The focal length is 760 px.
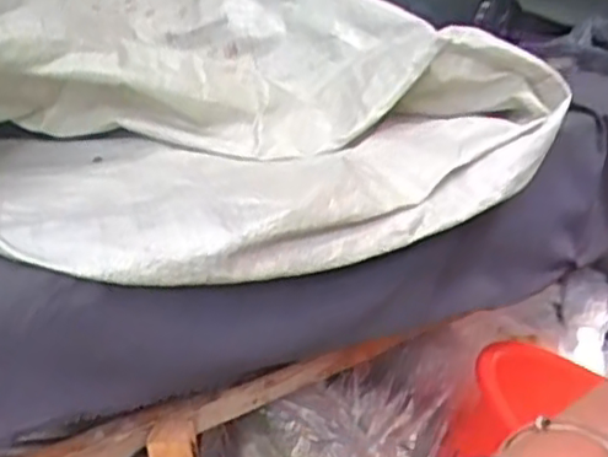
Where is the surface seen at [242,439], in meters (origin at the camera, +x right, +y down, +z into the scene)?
(-0.051, 0.175, 0.628)

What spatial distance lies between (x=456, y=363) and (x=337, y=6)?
399 mm

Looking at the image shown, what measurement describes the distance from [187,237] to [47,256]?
0.282 ft

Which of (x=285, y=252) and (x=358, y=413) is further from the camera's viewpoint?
(x=358, y=413)

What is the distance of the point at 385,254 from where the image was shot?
56.2 cm

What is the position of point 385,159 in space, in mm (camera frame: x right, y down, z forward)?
(61, -53, 589)

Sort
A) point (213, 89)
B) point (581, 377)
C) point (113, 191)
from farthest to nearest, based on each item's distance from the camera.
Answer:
point (581, 377)
point (213, 89)
point (113, 191)

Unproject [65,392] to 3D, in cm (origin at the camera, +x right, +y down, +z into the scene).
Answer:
(-15.2, 10.5, 47.4)

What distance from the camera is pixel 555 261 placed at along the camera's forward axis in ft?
2.454

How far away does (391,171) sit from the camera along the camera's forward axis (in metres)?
0.582

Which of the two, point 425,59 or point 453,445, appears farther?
point 453,445

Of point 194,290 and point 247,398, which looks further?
point 247,398

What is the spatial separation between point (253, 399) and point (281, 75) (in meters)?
0.323

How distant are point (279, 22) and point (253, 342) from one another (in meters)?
0.353

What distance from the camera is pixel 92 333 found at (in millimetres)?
470

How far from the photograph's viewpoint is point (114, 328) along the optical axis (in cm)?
47.6

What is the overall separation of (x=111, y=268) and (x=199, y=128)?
19.2cm

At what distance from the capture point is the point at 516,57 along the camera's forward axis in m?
0.603

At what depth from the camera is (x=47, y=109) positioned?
623 mm

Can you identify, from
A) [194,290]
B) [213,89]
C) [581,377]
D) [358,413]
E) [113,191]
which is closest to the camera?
[194,290]

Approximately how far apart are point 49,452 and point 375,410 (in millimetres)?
352

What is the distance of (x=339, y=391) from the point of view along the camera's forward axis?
2.490 ft

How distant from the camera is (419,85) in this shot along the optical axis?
0.654m
